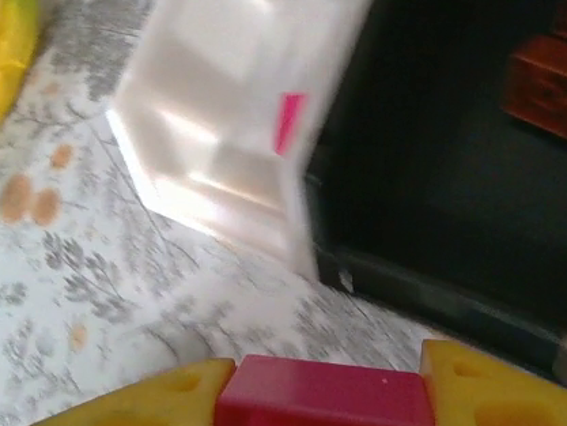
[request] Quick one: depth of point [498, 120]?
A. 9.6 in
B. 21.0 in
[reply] A. 9.6 in
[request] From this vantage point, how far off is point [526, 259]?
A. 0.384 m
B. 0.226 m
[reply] B. 0.226 m
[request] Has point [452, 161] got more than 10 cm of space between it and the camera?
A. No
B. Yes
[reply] B. Yes
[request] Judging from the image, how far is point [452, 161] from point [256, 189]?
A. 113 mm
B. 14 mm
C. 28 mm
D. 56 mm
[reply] A. 113 mm
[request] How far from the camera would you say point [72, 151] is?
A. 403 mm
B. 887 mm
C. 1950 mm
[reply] A. 403 mm
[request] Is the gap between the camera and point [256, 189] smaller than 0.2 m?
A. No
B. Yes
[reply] A. No
